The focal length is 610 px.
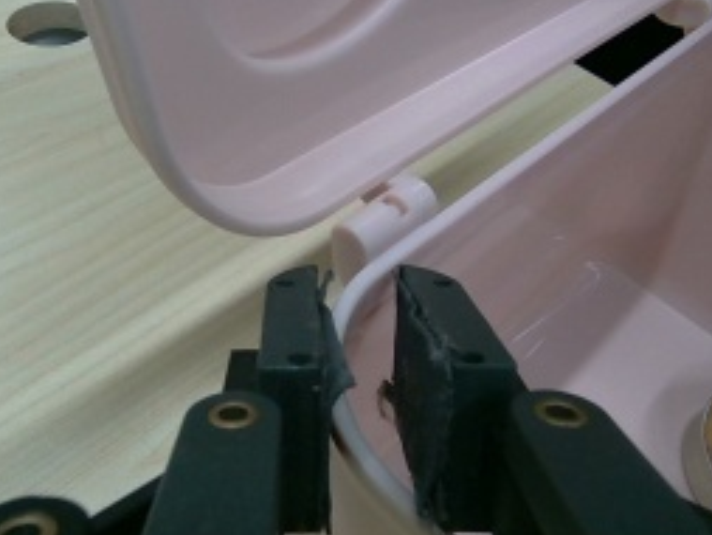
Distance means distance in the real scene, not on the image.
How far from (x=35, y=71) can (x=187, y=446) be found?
12.80 inches

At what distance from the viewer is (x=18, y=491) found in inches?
7.31

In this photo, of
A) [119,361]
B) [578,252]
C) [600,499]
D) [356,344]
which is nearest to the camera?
[600,499]

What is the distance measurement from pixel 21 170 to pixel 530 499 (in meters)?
0.280

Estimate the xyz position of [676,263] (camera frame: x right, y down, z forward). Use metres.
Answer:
(0.138, -0.002, 0.274)

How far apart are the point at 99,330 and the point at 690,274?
246mm

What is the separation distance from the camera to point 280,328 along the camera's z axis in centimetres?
8.3

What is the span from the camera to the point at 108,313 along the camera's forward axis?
233mm

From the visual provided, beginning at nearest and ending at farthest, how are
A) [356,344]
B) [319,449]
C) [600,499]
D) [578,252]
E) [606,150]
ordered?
[600,499], [319,449], [356,344], [606,150], [578,252]

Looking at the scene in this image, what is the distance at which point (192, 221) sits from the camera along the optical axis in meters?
0.271

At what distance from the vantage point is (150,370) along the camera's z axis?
0.724 feet

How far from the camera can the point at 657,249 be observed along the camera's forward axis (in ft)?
0.903

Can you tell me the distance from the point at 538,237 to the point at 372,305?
0.120 meters

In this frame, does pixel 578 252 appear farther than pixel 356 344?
Yes

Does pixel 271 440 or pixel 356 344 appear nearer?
pixel 271 440

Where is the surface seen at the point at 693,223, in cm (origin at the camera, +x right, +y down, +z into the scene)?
(13.9, -1.8, 26.2)

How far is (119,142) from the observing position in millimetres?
295

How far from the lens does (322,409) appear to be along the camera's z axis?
0.253 ft

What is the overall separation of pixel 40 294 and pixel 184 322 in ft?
0.191

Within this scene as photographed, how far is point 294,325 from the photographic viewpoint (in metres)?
0.085

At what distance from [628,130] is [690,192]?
2.99 inches

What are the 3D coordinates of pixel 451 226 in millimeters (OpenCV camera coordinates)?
(19, -8, 125)

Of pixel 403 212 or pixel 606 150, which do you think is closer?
pixel 403 212
